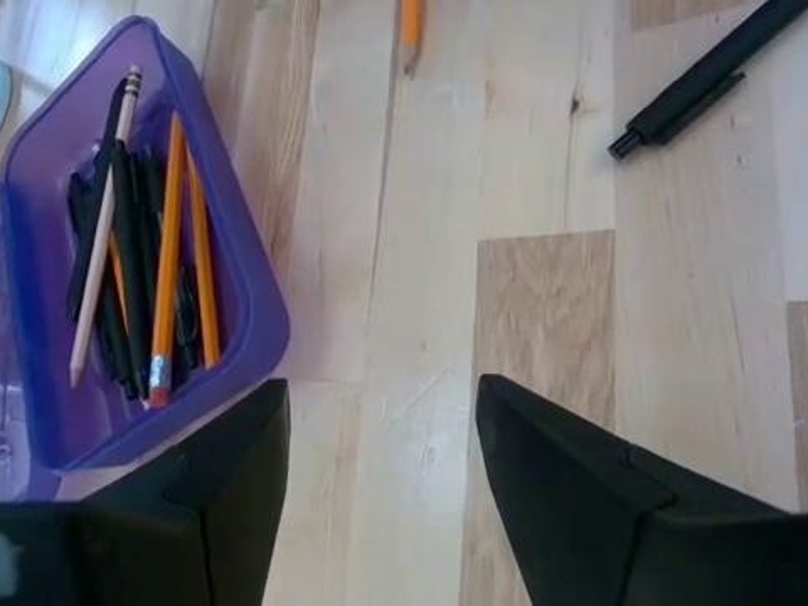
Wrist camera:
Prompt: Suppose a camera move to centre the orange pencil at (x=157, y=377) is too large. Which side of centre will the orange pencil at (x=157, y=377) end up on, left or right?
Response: Right.

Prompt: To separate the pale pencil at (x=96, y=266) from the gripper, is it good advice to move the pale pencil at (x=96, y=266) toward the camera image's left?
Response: Yes.

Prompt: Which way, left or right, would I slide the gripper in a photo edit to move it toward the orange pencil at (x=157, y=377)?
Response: Left.

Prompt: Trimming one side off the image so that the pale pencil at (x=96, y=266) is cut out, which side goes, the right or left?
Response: Left.

